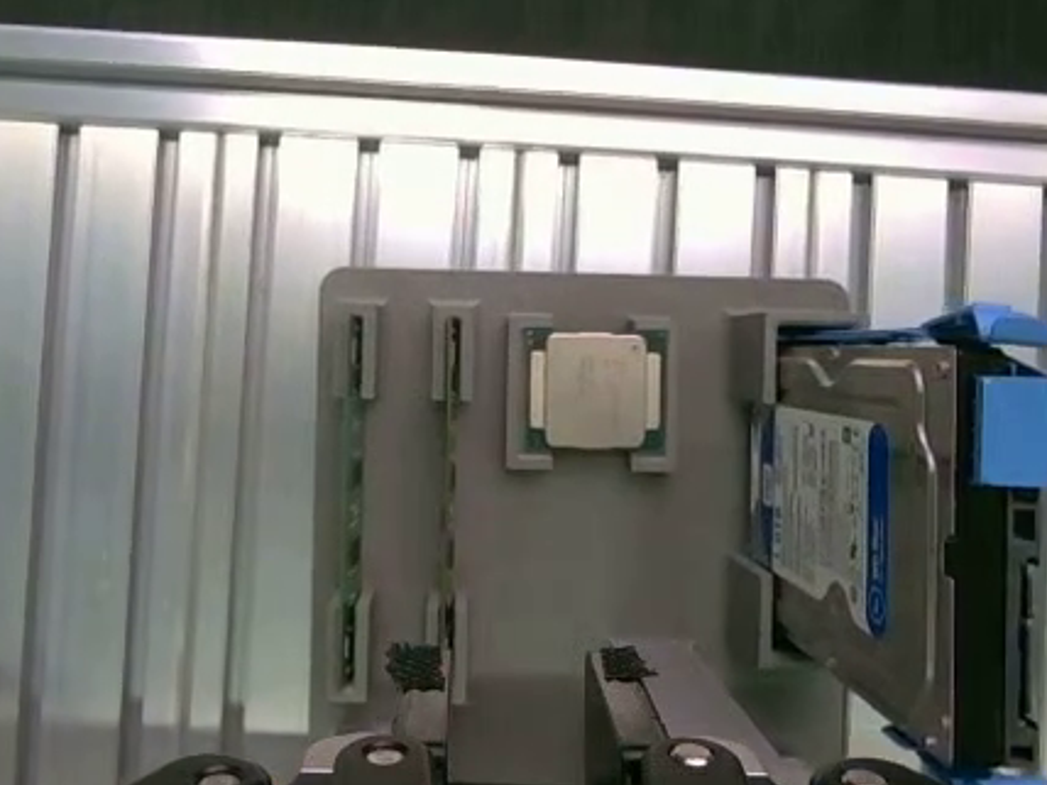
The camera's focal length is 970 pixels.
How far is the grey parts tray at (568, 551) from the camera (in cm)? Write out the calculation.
Actual size ≈ 16.6 cm
Edges: (317, 523), (745, 534)
Size in the image = √((745 - 317)² + (534 - 523)²) = 428 px
Distance = focal length · actual size / size in the image = 970 · 16.6 / 428 = 37.6 cm
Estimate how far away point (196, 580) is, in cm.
37.4
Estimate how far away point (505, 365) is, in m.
0.371
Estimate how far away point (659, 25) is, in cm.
124.7
